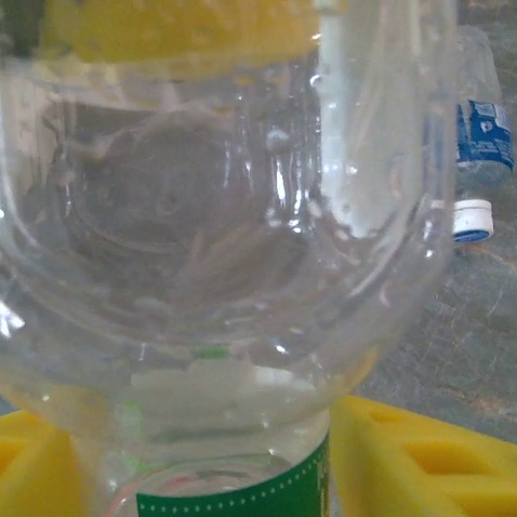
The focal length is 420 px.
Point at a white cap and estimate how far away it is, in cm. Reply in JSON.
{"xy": [473, 224], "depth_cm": 28.2}
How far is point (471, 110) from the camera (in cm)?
29.1
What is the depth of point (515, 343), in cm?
27.1
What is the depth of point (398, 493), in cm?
6.2
